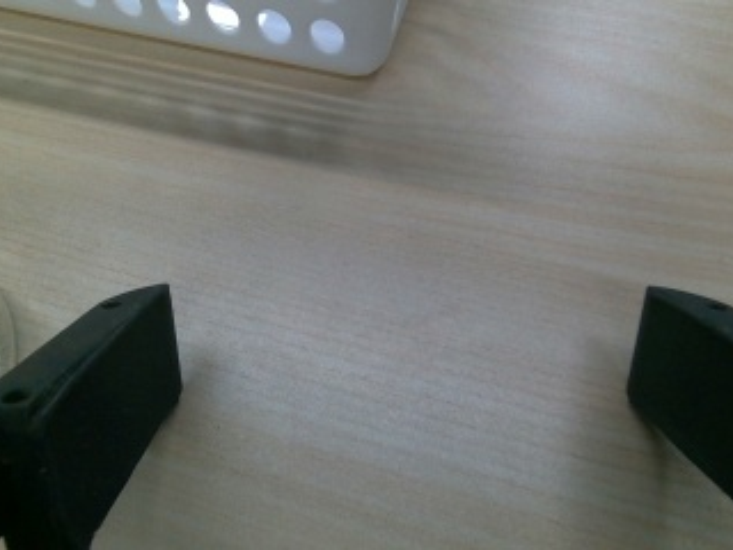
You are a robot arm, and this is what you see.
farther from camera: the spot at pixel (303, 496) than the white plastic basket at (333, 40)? nope
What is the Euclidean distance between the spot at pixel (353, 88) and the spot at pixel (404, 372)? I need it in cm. about 8.3 cm
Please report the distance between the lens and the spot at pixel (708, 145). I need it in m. about 0.132 m
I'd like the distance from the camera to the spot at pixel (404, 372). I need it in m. about 0.101 m
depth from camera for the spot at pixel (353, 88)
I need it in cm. about 14.0 cm
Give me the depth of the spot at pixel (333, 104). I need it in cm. about 13.7 cm
